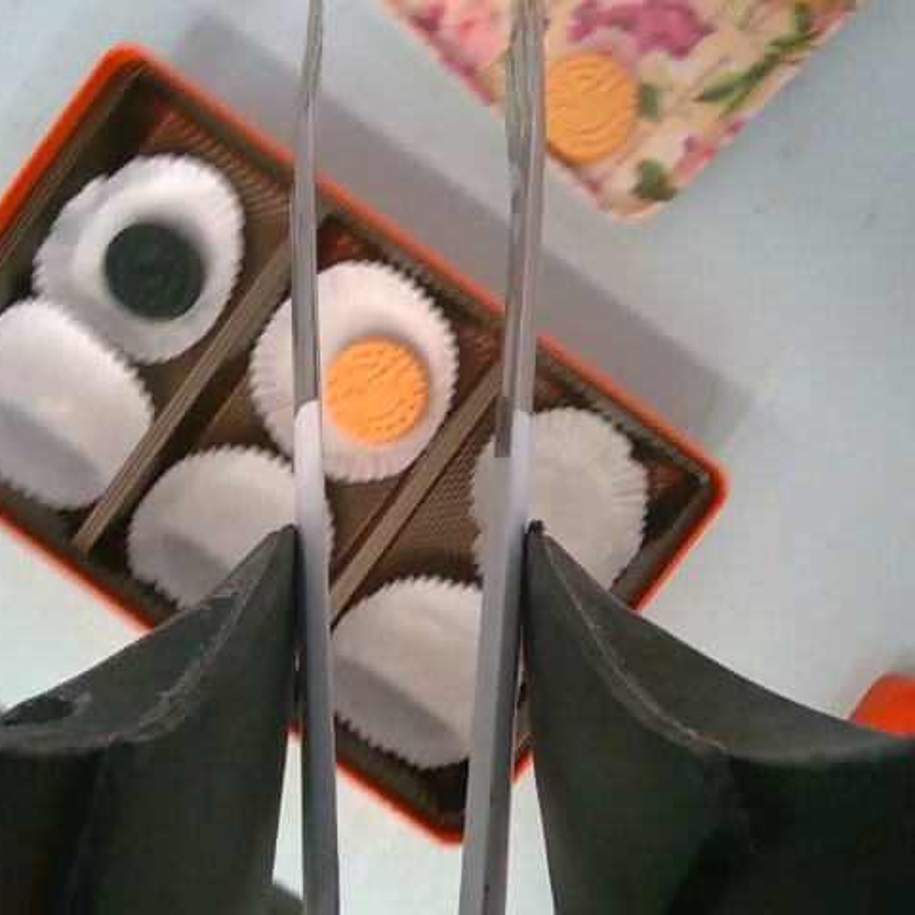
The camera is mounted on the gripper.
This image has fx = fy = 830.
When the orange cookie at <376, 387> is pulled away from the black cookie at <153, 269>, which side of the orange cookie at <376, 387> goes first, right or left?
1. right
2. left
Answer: 1.
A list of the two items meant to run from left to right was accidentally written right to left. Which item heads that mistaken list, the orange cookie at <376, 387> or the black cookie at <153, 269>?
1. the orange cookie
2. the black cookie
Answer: 1.
